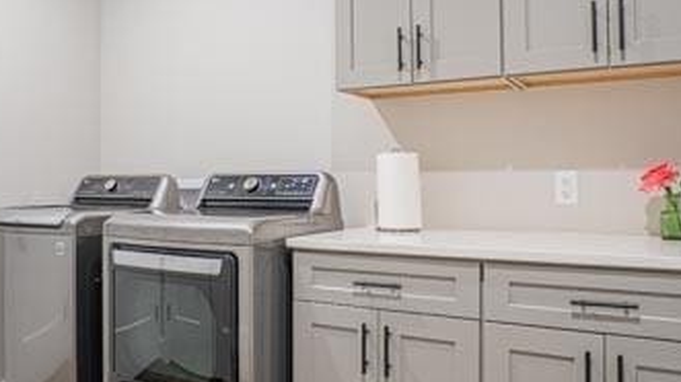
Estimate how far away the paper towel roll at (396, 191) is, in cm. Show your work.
Edge pixels: (398, 150), (399, 232)
Physical size ≈ 30.3 cm
Size in pixels = √((399 - 398)² + (232 - 150)²) = 82 px
Focal length ≈ 640 px
Distance from the camera = focal length × physical size / size in pixels = 640 × 30.3 / 82 = 236.5 cm
